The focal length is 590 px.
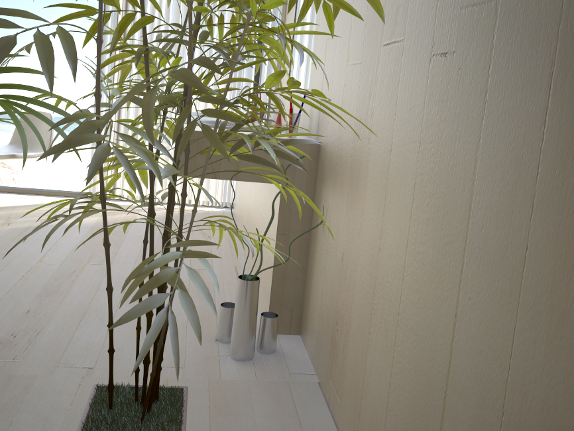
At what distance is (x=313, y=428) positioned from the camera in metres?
1.72

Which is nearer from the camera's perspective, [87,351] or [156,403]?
[156,403]

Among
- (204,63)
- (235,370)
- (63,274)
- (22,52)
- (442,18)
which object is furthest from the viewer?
(22,52)

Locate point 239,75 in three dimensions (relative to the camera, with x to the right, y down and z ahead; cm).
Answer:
(-38, -110, 457)

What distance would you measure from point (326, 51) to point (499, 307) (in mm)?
1557

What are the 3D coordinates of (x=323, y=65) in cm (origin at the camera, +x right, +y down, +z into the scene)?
(14, -59, 228)

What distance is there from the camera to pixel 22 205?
4214mm

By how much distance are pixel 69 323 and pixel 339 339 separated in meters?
1.09

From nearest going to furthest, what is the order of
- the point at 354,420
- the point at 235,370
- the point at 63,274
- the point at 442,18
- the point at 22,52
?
the point at 442,18, the point at 354,420, the point at 235,370, the point at 63,274, the point at 22,52

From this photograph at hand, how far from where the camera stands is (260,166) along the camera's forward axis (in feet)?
7.29

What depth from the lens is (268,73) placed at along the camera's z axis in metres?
3.92

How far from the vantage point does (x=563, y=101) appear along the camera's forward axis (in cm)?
76

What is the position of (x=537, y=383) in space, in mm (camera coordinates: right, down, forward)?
(329, 220, 791)

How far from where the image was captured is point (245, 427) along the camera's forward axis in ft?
5.56

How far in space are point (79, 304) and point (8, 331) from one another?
355 mm

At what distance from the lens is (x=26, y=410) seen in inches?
65.7

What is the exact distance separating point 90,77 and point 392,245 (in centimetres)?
1412

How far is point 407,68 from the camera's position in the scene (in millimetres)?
1333

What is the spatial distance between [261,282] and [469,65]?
175cm

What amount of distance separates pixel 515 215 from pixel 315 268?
4.45 ft

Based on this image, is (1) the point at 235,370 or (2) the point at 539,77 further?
(1) the point at 235,370

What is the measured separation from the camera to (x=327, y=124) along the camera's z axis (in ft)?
6.98
